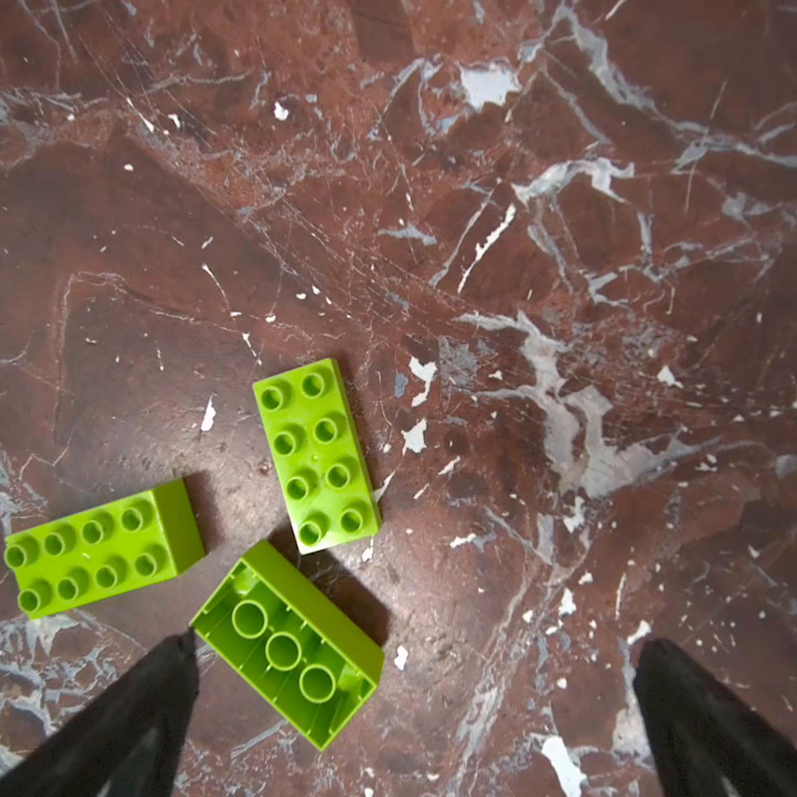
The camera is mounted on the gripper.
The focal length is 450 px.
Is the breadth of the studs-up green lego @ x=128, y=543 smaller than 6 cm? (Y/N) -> Y
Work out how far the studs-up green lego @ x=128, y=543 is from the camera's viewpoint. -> 16.6 cm.
